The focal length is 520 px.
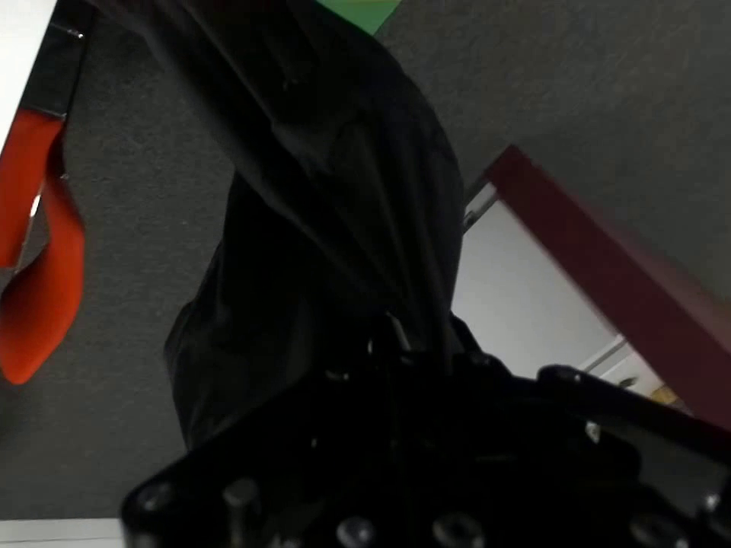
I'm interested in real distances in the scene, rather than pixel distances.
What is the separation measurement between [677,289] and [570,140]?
762 millimetres

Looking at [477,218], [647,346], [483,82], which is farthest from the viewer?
[477,218]

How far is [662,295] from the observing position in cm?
153.6

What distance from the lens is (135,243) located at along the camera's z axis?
5.787 feet

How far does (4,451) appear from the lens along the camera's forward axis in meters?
2.297

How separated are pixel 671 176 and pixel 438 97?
4.657ft

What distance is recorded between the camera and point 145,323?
2.047 metres

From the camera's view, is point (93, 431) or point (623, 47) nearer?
point (623, 47)

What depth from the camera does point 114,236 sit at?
1.720 meters

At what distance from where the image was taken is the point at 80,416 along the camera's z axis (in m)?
2.305

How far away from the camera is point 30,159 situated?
102.4 centimetres

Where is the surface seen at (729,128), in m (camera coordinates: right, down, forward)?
(1.598, -0.647, 2.476)

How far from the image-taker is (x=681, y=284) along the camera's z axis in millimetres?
1894

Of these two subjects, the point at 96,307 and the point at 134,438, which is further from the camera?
the point at 134,438

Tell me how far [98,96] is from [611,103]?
1.841 meters

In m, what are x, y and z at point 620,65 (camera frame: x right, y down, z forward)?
(0.920, -0.760, 1.997)

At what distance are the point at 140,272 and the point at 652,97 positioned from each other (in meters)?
2.101
